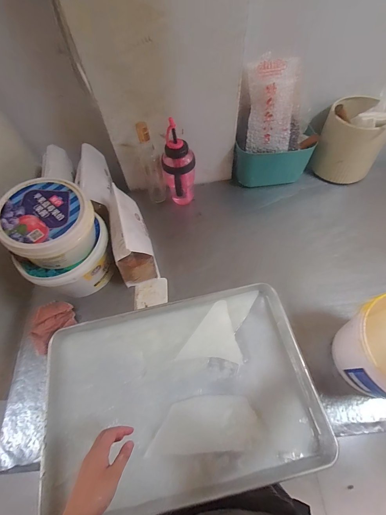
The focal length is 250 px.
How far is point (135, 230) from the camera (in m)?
0.656
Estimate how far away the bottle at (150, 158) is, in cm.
80.2
